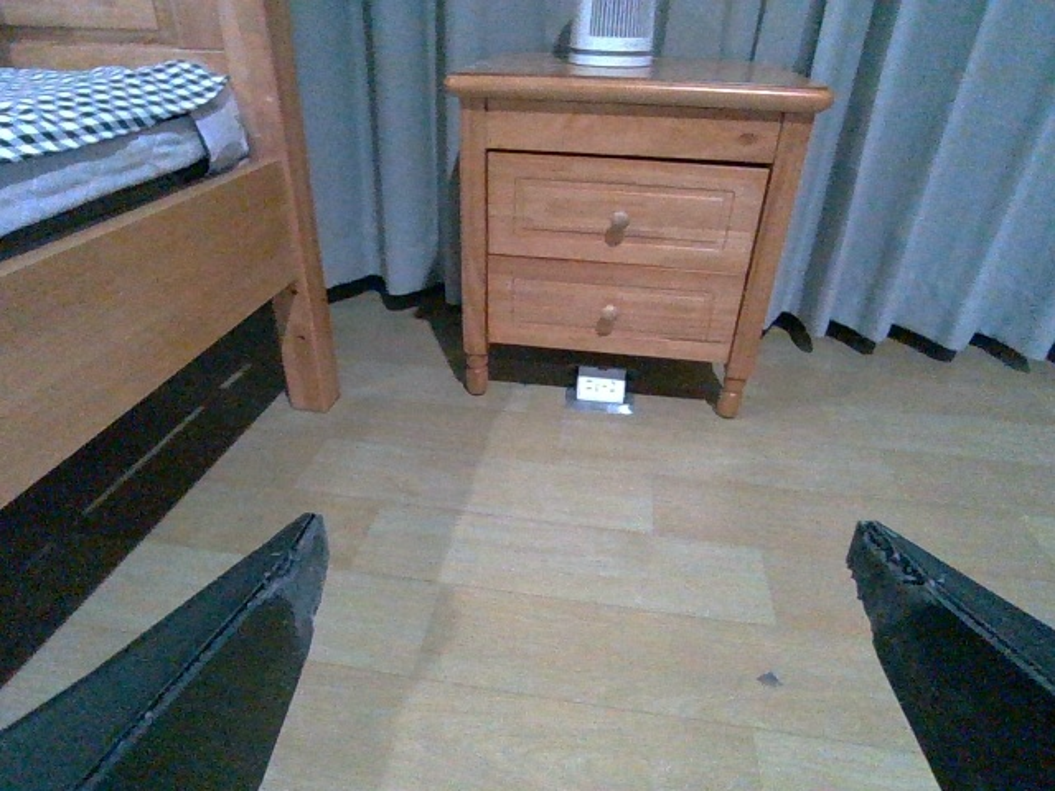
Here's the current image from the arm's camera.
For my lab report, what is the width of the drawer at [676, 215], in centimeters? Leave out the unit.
13.5
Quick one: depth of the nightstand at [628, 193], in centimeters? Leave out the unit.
87.9
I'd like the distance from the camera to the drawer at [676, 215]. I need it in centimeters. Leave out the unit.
88.2
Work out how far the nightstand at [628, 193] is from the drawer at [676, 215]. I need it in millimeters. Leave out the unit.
70
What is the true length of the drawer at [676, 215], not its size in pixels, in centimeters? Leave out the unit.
36.1
